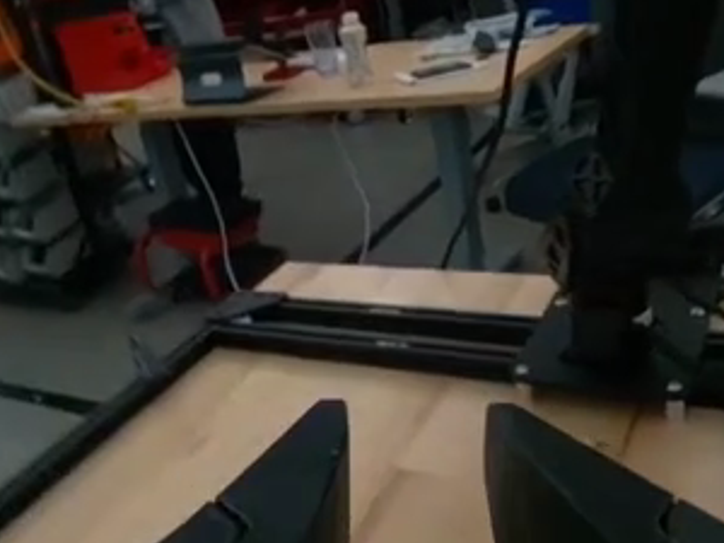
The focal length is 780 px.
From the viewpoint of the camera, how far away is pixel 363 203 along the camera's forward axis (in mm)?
3373

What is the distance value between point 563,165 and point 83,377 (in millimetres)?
1696

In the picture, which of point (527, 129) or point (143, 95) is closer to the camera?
point (143, 95)

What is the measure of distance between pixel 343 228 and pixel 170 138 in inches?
30.11

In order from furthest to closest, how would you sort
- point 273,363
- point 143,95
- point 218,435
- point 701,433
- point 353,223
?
1. point 353,223
2. point 143,95
3. point 273,363
4. point 218,435
5. point 701,433

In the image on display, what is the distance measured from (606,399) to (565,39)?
1.93m

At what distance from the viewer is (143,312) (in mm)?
2997

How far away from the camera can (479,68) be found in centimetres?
214.1

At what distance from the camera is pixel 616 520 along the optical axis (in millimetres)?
69

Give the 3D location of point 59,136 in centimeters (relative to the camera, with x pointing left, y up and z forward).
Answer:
(118.0, 52.4, 303.2)

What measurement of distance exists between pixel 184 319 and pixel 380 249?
30.25 inches

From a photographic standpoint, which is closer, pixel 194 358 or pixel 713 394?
pixel 713 394

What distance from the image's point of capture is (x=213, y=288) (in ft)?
9.21

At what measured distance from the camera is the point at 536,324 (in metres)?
0.66

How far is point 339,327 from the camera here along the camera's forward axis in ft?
2.39

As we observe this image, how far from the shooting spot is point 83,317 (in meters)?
3.06

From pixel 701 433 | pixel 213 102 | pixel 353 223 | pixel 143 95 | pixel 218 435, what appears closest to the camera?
pixel 701 433

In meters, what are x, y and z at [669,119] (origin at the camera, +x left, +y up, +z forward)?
(-0.177, 0.087, 0.458)

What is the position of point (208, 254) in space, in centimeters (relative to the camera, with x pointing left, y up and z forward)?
(54.5, 5.8, 276.8)

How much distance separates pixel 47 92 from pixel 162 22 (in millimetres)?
510

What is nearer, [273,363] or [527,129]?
[273,363]

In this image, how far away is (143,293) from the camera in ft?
10.39

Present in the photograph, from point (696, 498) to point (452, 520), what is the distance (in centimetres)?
14.8
